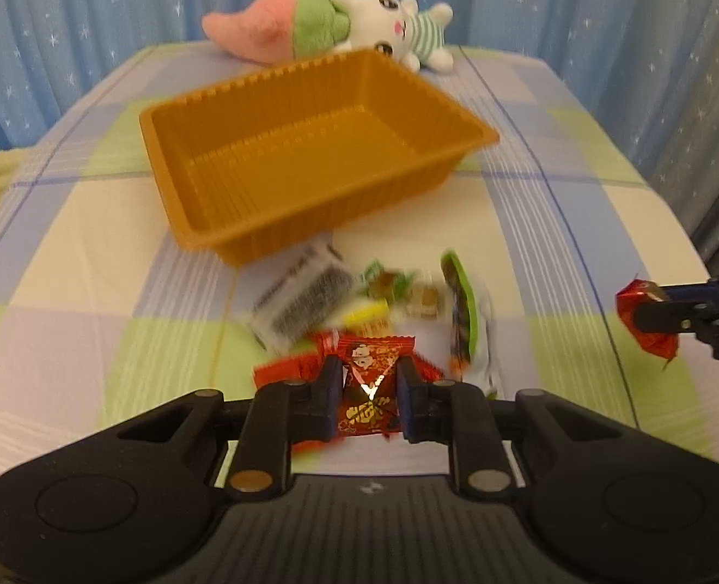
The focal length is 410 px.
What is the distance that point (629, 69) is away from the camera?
0.677m

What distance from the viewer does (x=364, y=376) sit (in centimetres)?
15.1

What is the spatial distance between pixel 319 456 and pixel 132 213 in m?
0.279

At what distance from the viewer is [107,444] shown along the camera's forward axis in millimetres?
65

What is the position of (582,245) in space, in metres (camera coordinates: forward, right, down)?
(0.335, 0.207, -0.040)

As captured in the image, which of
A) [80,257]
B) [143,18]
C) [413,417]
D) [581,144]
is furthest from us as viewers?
[143,18]

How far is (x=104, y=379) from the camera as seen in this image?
0.240 m

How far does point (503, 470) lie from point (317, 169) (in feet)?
1.155

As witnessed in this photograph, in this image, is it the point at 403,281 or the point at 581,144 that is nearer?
the point at 403,281

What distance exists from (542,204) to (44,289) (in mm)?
476

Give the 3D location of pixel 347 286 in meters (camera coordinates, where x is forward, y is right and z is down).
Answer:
(0.282, -0.009, -0.004)

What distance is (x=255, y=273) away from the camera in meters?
0.303

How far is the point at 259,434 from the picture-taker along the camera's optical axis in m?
0.077

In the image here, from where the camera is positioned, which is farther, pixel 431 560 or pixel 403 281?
pixel 403 281

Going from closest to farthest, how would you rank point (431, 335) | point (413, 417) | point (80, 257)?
point (413, 417), point (431, 335), point (80, 257)

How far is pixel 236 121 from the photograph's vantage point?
15.02 inches

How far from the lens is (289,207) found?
0.838 ft

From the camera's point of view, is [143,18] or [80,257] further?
[143,18]

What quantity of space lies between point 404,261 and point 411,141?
0.518 ft

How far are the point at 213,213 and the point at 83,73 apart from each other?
0.774 m

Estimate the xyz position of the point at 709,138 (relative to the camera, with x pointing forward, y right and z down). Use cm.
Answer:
(79.2, 102.9, -43.1)

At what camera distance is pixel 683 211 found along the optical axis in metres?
0.989

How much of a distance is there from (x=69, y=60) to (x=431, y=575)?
1077 mm
